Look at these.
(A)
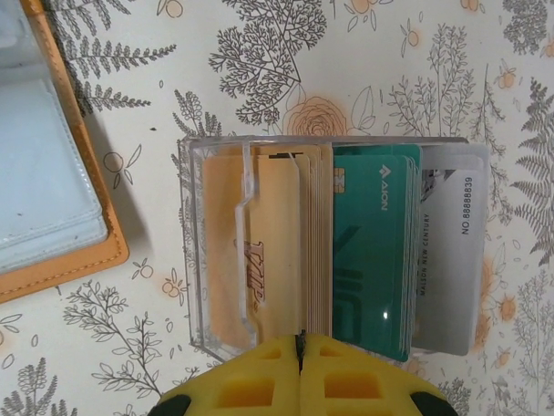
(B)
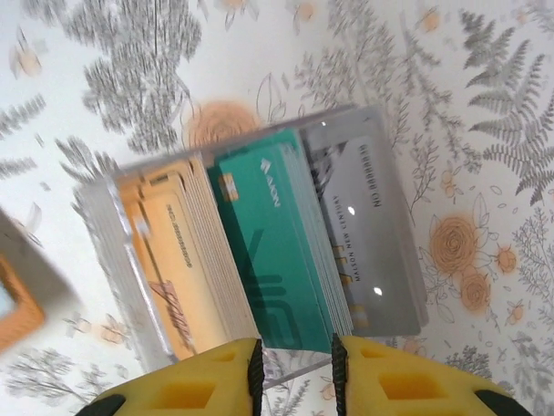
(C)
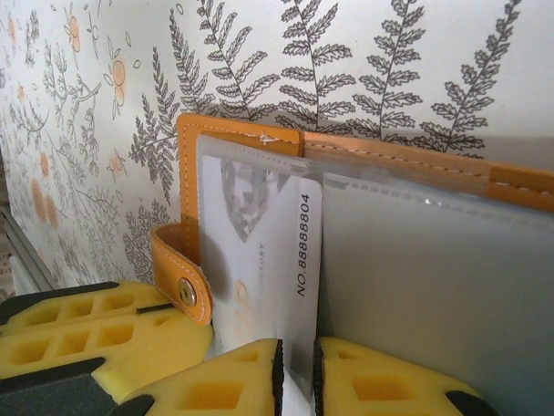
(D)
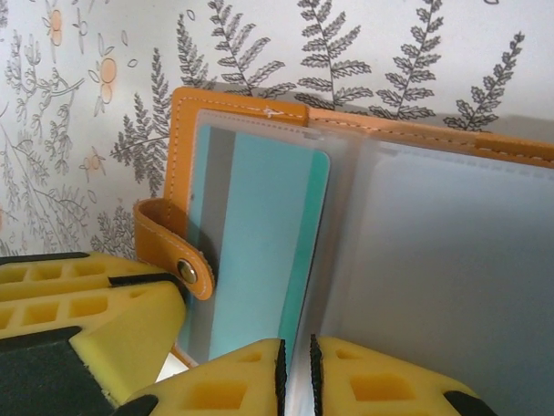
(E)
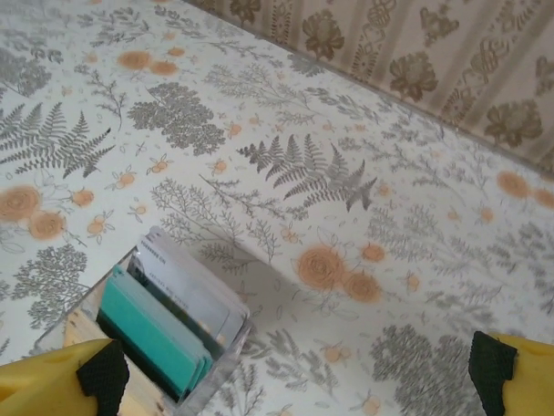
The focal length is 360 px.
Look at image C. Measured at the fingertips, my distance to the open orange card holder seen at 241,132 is 6 cm.
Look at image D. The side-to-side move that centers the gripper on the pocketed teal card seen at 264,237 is 1 cm to the left.
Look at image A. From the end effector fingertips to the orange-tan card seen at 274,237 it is 6 cm.
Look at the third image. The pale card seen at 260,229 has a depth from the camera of 10 cm.
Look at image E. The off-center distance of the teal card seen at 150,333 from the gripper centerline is 9 cm to the left.
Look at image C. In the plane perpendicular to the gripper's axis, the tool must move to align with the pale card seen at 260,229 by 1 cm to the left and 3 cm up.
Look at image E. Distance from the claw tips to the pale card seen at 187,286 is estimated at 16 cm.
